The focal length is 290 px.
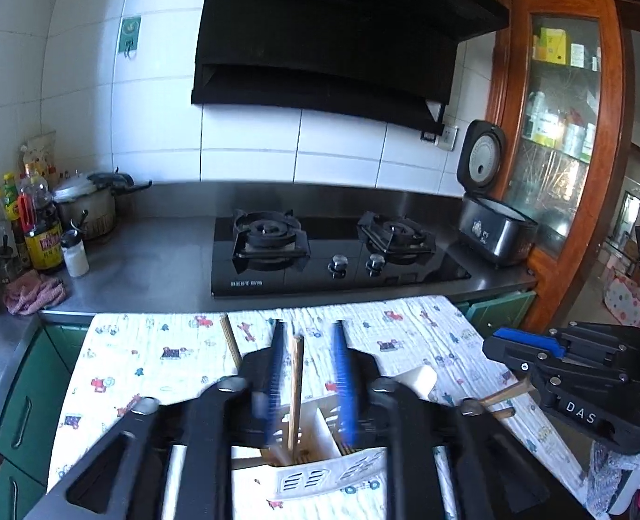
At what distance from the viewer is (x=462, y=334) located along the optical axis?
0.554 m

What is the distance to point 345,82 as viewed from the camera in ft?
2.655

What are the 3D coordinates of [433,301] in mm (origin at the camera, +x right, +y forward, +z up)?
(272, 650, -99)

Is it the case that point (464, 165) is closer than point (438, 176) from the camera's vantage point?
Yes

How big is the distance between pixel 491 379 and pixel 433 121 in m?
0.908

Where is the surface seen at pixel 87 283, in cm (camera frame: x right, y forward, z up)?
(-55.2, 52.2, -5.9)

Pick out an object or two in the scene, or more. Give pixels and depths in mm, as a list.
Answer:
- chopstick (295,389): 169 mm

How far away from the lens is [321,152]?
38.17 inches

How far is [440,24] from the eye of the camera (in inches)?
26.54

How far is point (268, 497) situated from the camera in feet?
0.807

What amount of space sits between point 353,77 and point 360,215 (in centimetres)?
52.1

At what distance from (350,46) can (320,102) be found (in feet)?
0.706

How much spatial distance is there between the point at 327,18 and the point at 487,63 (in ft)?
2.628

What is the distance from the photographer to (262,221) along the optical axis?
2.709ft

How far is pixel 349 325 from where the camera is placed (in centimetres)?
54.3

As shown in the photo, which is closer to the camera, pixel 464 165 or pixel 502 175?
pixel 464 165

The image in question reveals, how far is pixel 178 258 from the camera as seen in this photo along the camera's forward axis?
679 millimetres

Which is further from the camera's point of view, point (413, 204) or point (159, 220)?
point (413, 204)
